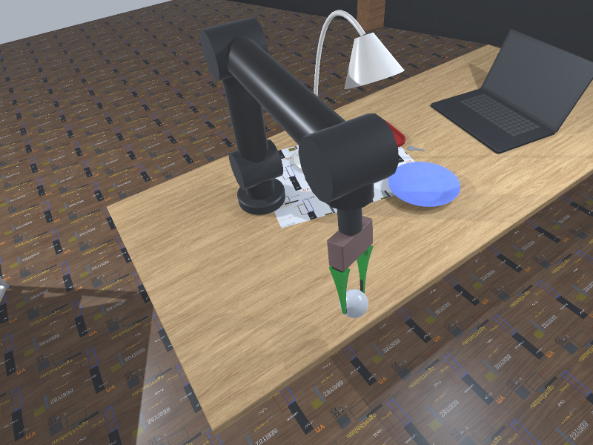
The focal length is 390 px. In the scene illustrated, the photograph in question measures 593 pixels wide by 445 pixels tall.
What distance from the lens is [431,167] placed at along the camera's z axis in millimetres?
1176

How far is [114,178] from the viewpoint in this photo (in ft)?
7.510

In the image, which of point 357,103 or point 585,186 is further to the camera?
point 585,186

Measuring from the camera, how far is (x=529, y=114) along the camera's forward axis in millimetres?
1339

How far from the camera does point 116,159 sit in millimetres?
2427

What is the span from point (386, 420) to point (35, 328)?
141.9 centimetres

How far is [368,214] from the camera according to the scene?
3.550ft

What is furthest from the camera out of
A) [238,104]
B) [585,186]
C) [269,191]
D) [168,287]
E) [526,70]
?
[585,186]

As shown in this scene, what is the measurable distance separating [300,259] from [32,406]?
3.820ft

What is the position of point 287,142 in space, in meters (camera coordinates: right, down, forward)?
(-0.030, -0.276, 1.356)

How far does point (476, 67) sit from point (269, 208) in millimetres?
1174

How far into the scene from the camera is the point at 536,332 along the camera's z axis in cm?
143.8

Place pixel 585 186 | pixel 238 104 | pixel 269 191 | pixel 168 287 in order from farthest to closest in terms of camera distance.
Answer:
pixel 585 186, pixel 269 191, pixel 168 287, pixel 238 104

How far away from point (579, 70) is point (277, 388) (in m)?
1.264

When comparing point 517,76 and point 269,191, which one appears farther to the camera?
point 517,76

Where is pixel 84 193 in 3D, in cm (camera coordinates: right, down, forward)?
(-119.8, -16.1, 220.7)

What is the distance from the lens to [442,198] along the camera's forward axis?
109.4 cm

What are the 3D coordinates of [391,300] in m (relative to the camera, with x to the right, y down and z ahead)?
(0.215, 0.177, 0.885)

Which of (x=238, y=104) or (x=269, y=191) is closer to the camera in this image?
(x=238, y=104)

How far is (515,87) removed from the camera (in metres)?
1.374

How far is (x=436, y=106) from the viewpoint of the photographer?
1.429 meters

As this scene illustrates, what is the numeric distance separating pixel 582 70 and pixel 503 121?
24.7 cm

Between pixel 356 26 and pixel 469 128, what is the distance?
2.235ft
